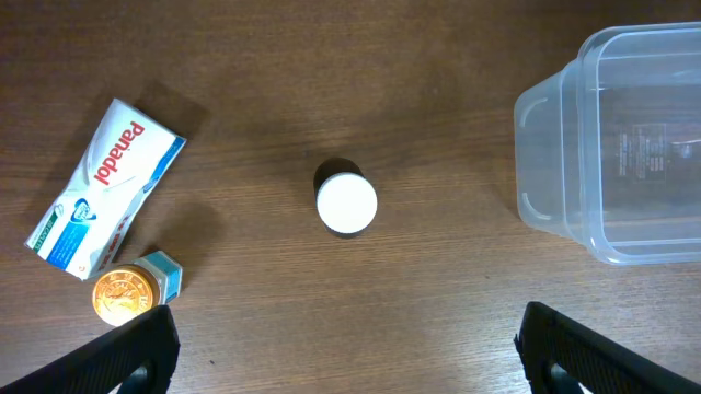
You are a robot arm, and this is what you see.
The forward offset of the container at pixel <627, 99> from the gripper's fingertips along the tool axis is twenty-three centimetres.
Laterally, the container at pixel <627, 99> lies away from the gripper tips by twenty-three centimetres right.
In the wrist camera frame, the gripper points at the container at pixel <627, 99> by going up.
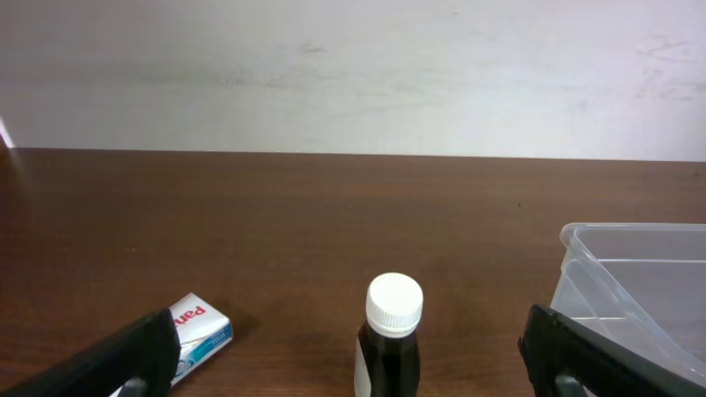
The forward offset of the container at pixel <629, 268> from the gripper's fingertips along the tool axis is seventeen centimetres.
Laterally, the container at pixel <629, 268> lies away from the gripper tips by twenty-three centimetres right.
In the wrist camera frame, the gripper points at the dark glossy bottle at pixel <388, 367> by going down.
